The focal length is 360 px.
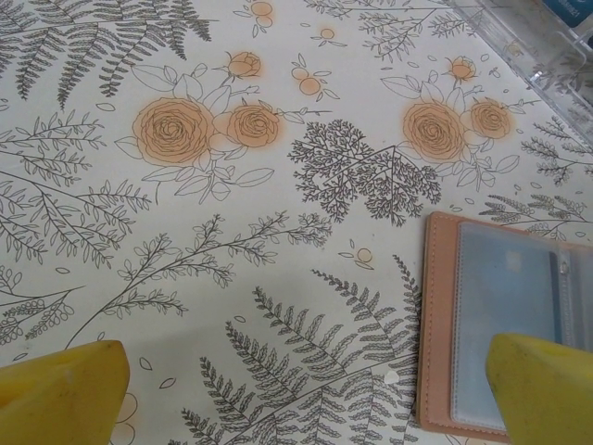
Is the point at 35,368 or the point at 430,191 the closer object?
the point at 35,368

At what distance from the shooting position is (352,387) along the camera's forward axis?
16.2 cm

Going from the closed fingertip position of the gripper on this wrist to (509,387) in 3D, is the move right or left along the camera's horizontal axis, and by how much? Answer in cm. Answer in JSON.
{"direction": "right", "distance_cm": 4.8}

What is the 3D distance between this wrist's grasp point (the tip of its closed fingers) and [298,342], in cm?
7.3

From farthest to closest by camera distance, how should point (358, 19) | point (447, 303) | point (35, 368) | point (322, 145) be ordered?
point (358, 19), point (322, 145), point (447, 303), point (35, 368)

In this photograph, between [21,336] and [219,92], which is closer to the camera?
[21,336]

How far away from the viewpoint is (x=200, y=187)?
17.9cm

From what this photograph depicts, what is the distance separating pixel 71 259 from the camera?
15.9 centimetres

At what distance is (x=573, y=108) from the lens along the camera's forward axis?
239 millimetres

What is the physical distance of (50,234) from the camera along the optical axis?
16.0 cm

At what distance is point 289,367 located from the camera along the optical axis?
0.160m

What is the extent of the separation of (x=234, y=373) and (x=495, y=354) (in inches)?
4.18

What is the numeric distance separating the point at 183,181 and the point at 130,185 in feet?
0.082

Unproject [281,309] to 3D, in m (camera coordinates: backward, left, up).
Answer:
(-0.167, 0.009, -0.040)

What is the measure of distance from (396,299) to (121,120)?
0.165m

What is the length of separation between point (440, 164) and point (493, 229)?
0.046 metres

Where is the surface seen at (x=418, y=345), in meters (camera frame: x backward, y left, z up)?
(-0.173, -0.057, -0.059)

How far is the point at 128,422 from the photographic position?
0.143 meters

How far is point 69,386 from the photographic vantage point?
7.4 centimetres

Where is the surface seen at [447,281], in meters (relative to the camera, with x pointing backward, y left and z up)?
(-0.181, -0.074, -0.029)

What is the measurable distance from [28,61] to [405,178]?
8.16 inches

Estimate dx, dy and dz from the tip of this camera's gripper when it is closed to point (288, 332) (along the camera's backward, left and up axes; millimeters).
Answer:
(-71, 7, -15)

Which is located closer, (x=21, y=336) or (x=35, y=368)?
(x=35, y=368)

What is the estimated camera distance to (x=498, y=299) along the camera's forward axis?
0.181 meters

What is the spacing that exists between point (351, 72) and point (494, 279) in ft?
0.465

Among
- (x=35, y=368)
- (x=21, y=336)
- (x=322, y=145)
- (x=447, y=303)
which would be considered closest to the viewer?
(x=35, y=368)

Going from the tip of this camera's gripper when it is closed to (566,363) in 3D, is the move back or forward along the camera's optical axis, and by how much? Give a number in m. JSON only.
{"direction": "back", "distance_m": 0.022}
